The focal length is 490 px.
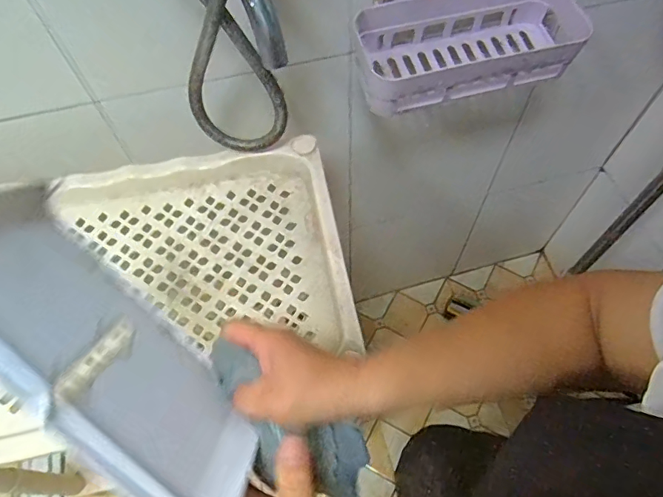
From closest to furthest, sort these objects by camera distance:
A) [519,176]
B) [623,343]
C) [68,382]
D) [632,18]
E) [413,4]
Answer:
[68,382] → [623,343] → [413,4] → [632,18] → [519,176]

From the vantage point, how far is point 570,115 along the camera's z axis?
0.94 meters

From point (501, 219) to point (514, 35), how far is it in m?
0.74

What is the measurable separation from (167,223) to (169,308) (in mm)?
108

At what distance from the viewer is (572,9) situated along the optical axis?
574mm

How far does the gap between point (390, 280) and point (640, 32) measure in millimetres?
850

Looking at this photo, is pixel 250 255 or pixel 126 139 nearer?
pixel 250 255

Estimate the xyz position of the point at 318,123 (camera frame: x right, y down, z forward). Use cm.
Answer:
(-1.9, -19.1, 73.2)

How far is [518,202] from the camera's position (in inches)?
47.60

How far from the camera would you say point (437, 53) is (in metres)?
0.60

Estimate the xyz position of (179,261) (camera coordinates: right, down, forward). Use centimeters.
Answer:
(-17.2, 1.4, 57.3)

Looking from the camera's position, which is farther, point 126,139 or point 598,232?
point 598,232

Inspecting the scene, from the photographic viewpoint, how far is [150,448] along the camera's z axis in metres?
0.28

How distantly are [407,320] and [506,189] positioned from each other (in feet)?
1.57

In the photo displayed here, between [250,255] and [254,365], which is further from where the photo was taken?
[250,255]

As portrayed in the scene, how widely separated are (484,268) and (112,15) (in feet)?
3.85

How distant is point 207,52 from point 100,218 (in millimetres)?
254

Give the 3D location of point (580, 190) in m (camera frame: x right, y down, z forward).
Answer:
(0.599, -0.139, 1.131)

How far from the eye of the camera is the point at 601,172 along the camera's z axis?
1062mm

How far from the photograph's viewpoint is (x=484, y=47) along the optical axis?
1.995 feet

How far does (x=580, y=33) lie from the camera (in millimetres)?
593

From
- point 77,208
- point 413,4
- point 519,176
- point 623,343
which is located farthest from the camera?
point 519,176

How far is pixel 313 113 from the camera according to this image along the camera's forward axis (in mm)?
715
